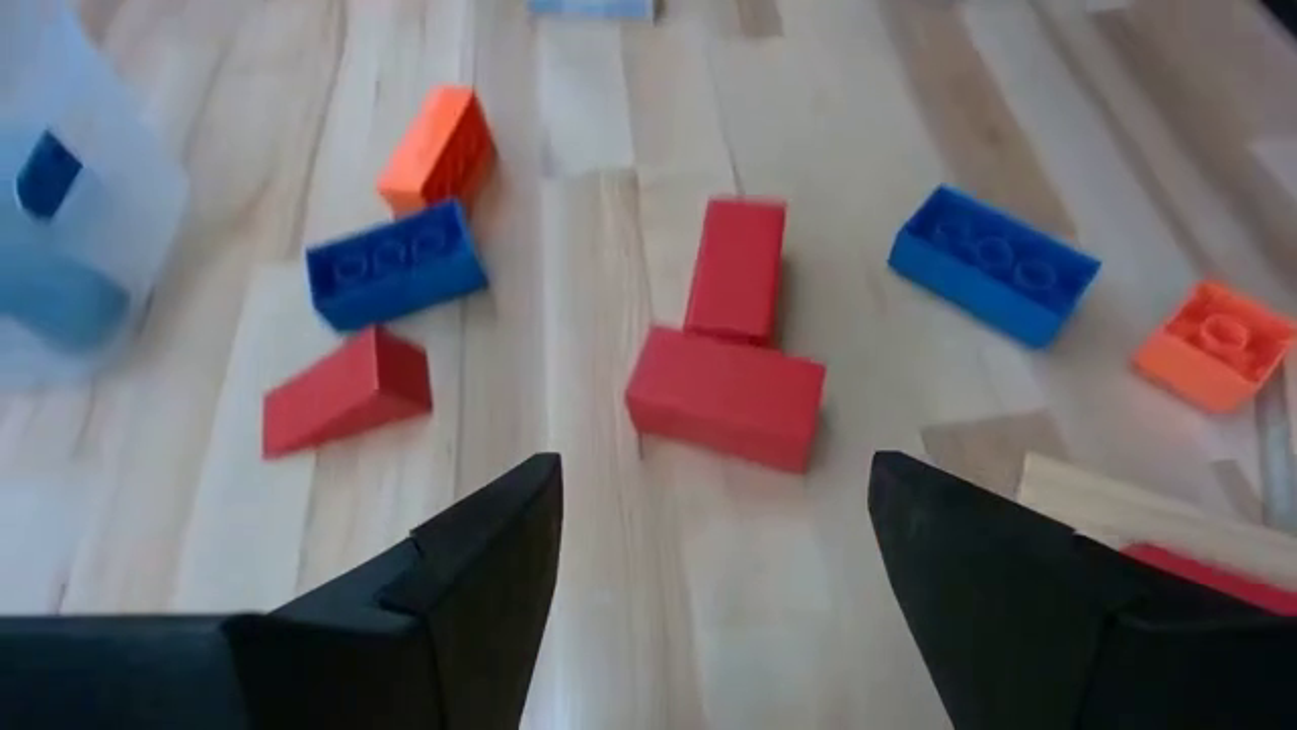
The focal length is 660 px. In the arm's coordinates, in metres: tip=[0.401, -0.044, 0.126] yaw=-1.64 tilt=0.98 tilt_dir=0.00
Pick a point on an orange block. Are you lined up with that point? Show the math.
Orange block: pixel (438, 149)
Spot straight below the gripper: (727, 649)
Offset right in the image ≈ -0.107 m
Offset up in the image ≈ 0.188 m
Image right, in the arm's axes = (cos(yaw), sin(yaw)) = (cos(-1.64), sin(-1.64)) = (-0.069, -0.998)
Image up, in the arm's axes = (-sin(yaw), cos(yaw)) = (0.998, -0.069)
Move = offset right * image right + offset up * image up = -0.107 * (-0.069, -0.998) + 0.188 * (0.998, -0.069) = (0.195, 0.094) m
New position = tip + move = (0.401, -0.044) + (0.195, 0.094) = (0.596, 0.050) m
Distance to move = sqrt(0.195^2 + 0.094^2) = 0.216 m
Lined up (within 0.02 m)? 0.216 >= 0.02, so no
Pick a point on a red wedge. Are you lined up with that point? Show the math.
Red wedge: pixel (347, 392)
Spot straight below the gripper: (727, 649)
Offset right in the image ≈ -0.129 m
Offset up in the image ≈ 0.082 m
Image right, in the arm's axes = (cos(yaw), sin(yaw)) = (cos(-1.64), sin(-1.64)) = (-0.069, -0.998)
Image up, in the arm's axes = (-sin(yaw), cos(yaw)) = (0.998, -0.069)
Move = offset right * image right + offset up * image up = -0.129 * (-0.069, -0.998) + 0.082 * (0.998, -0.069) = (0.091, 0.123) m
New position = tip + move = (0.401, -0.044) + (0.091, 0.123) = (0.492, 0.079) m
Distance to move = sqrt(0.091^2 + 0.123^2) = 0.153 m
Lined up (within 0.02 m)? 0.153 >= 0.02, so no
